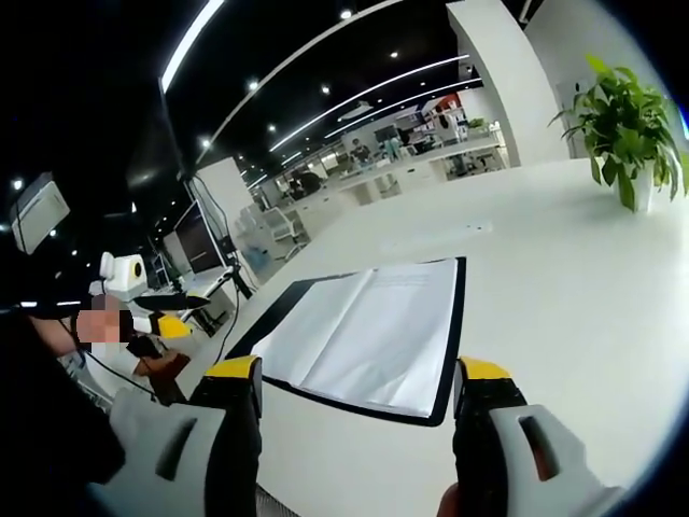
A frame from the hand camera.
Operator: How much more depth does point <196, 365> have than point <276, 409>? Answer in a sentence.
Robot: My estimate is 19.5 centimetres.
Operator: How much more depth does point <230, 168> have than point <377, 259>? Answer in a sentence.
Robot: My estimate is 364.1 centimetres.
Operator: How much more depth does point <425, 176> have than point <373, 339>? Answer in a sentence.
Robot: My estimate is 190.6 centimetres.
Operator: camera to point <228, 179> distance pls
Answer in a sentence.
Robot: I'd estimate 413.1 centimetres.
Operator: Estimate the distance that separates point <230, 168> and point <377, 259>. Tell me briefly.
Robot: ~503.0 centimetres
